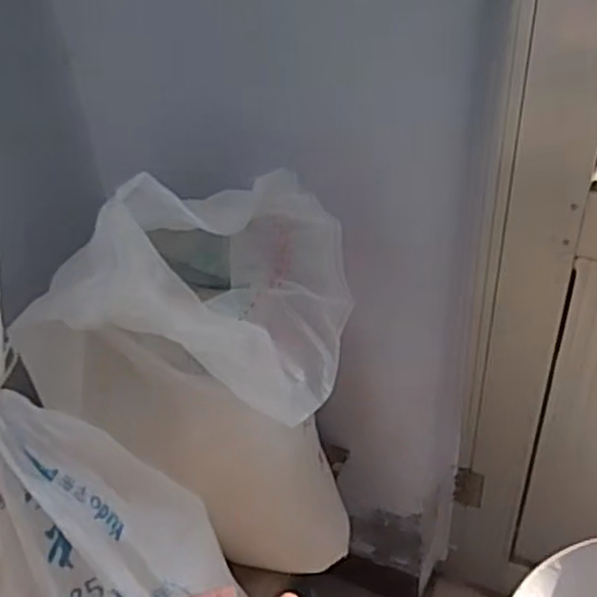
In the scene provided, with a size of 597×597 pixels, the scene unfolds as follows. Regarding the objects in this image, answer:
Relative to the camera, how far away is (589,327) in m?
0.976

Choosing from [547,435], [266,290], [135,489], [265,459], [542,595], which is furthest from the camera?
[547,435]

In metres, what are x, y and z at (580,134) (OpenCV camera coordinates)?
(0.315, -0.182, 0.803)

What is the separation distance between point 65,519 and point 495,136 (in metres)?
0.622

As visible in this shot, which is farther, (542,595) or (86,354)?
(86,354)

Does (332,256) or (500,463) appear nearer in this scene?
(332,256)

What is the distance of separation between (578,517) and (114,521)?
2.755 ft

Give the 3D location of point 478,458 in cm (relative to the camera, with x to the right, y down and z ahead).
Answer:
(30.8, 27.4, 121.9)

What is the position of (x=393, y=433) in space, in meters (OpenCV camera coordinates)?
(0.160, 0.228, 1.210)

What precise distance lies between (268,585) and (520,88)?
732 millimetres

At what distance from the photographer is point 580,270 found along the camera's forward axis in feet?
3.032

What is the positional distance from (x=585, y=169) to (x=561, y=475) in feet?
1.878

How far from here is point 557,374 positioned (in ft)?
3.430

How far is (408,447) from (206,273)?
48.7 cm

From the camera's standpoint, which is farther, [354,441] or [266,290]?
[354,441]

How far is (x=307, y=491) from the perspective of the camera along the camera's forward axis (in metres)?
1.001

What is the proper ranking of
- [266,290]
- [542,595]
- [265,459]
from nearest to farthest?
[542,595], [266,290], [265,459]

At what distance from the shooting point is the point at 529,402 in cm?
109.5

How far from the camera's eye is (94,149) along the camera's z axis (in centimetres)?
108.2

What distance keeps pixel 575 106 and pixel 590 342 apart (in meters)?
0.353

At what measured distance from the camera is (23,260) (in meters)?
1.043

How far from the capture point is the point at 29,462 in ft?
2.216

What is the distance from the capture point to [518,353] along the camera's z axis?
41.26 inches
